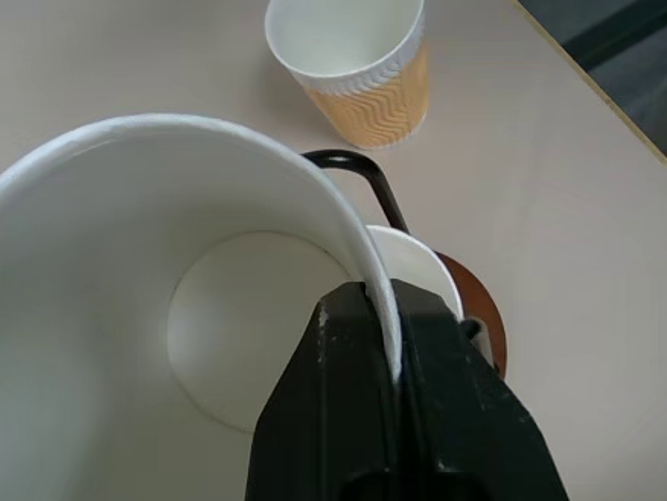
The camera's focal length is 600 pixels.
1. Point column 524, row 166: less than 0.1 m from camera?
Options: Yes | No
No
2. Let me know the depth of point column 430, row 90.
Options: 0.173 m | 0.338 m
0.338 m
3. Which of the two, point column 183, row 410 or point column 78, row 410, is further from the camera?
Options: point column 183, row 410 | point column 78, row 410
point column 183, row 410
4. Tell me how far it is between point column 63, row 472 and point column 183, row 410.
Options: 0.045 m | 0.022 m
0.045 m
